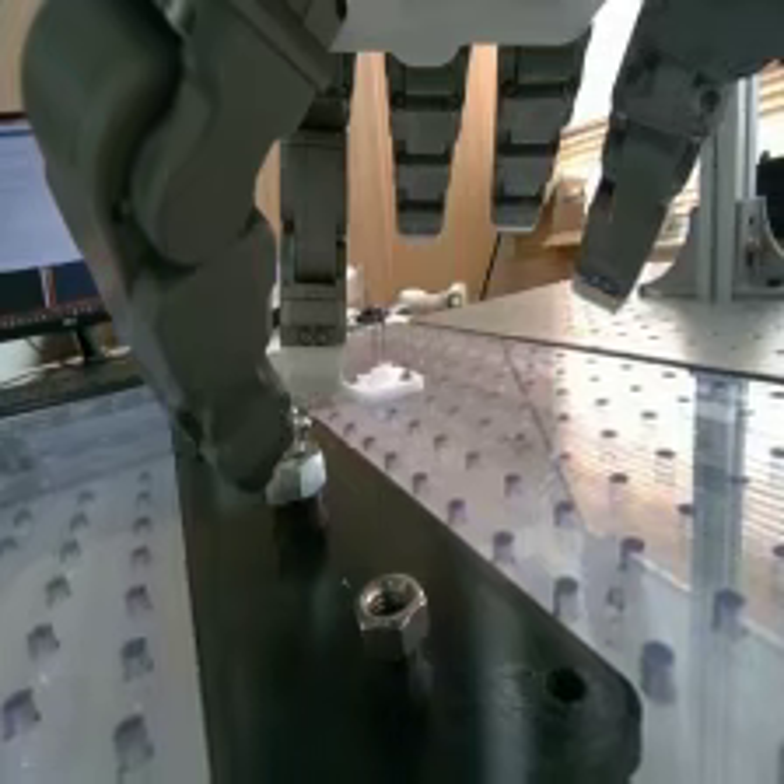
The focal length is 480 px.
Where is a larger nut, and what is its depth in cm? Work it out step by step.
Position in the image: (393, 617)
Endpoints: (358, 617), (428, 617)
Apparent size = 428 − 358 = 70 px
Physical size ≈ 1.2 cm
Depth = focal length × physical size / apparent size = 480 × 1.2 / 70 = 8.2 cm
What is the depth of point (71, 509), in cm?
20.8
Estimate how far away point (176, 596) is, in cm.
14.0
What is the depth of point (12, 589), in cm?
15.6
